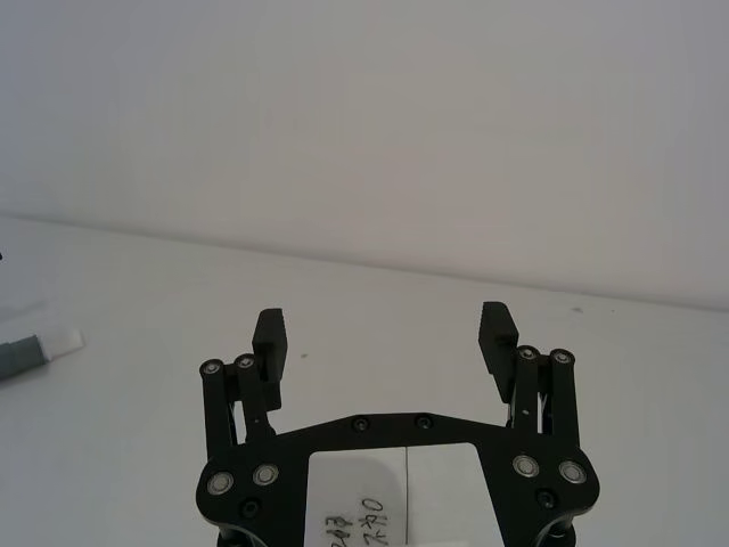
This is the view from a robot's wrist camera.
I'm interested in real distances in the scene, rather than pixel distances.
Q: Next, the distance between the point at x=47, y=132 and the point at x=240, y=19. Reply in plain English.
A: Straight-line distance, the point at x=47, y=132 to the point at x=240, y=19: 0.266 m.
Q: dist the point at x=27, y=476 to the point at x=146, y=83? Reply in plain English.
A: Straight-line distance, the point at x=27, y=476 to the point at x=146, y=83: 0.352 m.
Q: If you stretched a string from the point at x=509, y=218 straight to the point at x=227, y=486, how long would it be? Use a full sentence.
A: The distance from the point at x=509, y=218 to the point at x=227, y=486 is 0.392 m.
